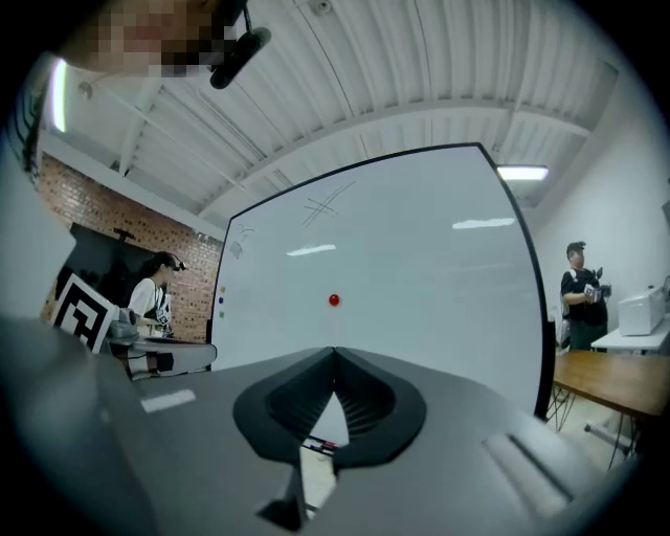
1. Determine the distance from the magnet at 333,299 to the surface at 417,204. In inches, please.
approx 13.6in
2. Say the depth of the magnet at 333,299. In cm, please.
Approximately 41.5cm.
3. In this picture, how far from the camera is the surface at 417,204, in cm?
Approximately 38.9cm.
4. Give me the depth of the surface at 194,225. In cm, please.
199.8cm.
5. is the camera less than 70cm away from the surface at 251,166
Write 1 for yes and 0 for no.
0
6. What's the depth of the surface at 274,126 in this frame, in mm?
Close to 1231mm.
